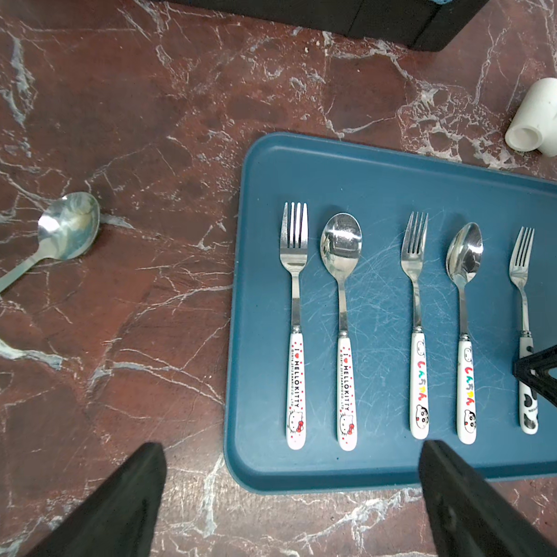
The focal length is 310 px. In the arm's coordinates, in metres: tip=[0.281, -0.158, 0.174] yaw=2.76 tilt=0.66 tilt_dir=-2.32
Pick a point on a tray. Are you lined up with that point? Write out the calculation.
Tray: pixel (378, 168)
Spot straight below the gripper: (239, 375)
Gap right in the picture: about 0.124 m
Gap up in the picture: about 0.172 m
Picture right, in the arm's axes = (cos(yaw), sin(yaw)) = (cos(2.76), sin(2.76)) = (-0.928, 0.372)
Picture up, in the arm's axes = (-sin(yaw), cos(yaw)) = (-0.372, -0.928)
Move = gap right * picture right + gap up * picture up = 0.124 * (-0.928, 0.372) + 0.172 * (-0.372, -0.928) = (-0.179, -0.113) m
New position = tip + move = (0.281, -0.158) + (-0.179, -0.113) = (0.102, -0.271) m
Length of the move = sqrt((-0.179)^2 + (-0.113)^2) = 0.212 m
Lined up (within 0.02 m)? 0.212 >= 0.02, so no
